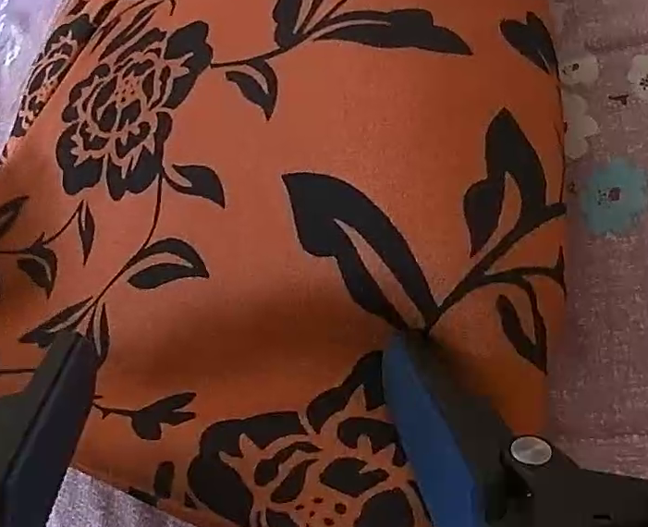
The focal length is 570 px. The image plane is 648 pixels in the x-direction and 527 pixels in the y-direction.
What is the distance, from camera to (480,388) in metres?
0.115

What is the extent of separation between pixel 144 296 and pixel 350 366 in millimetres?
60

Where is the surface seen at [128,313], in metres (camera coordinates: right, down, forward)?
(-0.054, 0.015, 0.151)

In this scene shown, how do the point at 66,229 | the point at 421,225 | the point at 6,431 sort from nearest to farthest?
the point at 6,431 < the point at 421,225 < the point at 66,229

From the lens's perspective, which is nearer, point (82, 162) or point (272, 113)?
point (272, 113)

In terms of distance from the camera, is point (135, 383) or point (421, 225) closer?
point (421, 225)

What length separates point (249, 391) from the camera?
0.136m

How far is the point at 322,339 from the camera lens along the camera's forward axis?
0.131 metres

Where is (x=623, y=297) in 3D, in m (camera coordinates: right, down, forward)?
(0.084, 0.012, 0.143)

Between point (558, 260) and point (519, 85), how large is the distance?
42mm

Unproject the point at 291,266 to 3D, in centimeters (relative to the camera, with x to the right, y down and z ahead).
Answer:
(-0.7, 0.1, 13.2)

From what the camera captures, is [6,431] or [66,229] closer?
[6,431]

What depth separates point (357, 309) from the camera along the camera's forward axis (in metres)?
0.126

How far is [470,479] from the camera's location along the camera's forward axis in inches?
3.13

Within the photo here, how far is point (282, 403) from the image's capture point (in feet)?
0.434

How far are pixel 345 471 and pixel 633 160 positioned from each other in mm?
122

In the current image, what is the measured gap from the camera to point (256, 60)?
154 mm

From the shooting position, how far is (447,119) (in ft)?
0.408

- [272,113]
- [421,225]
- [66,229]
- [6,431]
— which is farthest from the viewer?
[66,229]

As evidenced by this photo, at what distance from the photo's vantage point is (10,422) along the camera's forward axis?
0.081m

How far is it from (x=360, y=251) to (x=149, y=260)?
0.206ft

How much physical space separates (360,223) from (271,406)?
0.157 feet

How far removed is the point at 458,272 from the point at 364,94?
0.049 m
